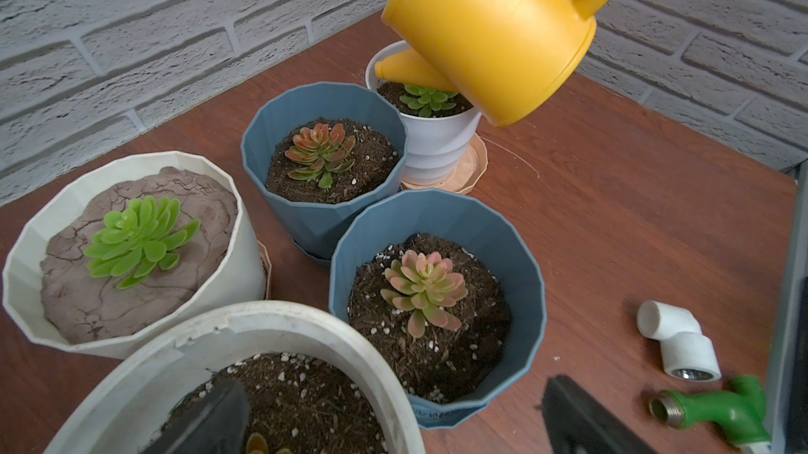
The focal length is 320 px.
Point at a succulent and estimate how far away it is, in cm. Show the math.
Location: (133, 242)
Opposite edges: (103, 219), (177, 264)
Size in the image = sqrt((177 - 103)^2 + (264 - 219)^2) = 87 px
Physical size: about 5.8 cm
Distance = focal length * physical size / size in the image = 320 * 5.8 / 87 = 21.3 cm
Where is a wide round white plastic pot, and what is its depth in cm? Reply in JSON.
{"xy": [114, 422], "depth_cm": 15.2}
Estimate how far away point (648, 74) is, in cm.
51.9
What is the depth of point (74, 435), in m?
0.139
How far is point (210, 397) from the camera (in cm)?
8.4
